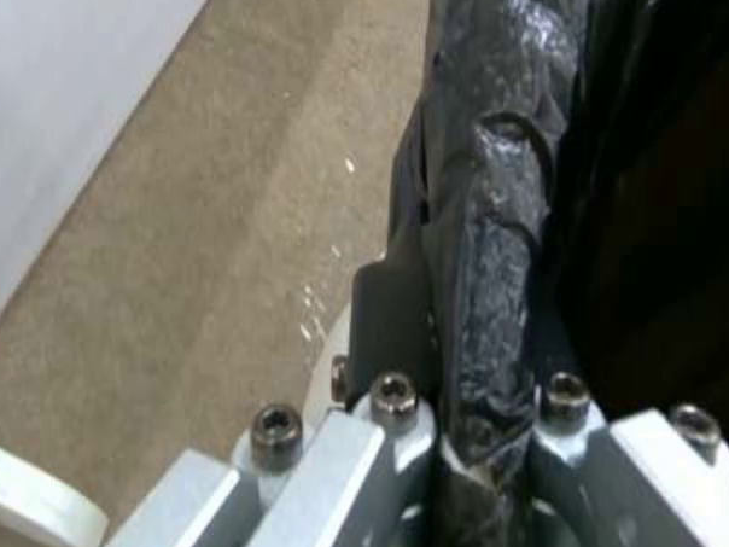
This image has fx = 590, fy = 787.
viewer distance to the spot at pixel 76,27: 45.4 centimetres
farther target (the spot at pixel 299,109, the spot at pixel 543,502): the spot at pixel 299,109
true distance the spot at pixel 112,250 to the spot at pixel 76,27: 14.8 centimetres
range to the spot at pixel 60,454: 45.4 centimetres
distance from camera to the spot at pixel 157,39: 58.7 centimetres
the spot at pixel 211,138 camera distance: 60.6 centimetres
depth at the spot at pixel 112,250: 53.2 centimetres
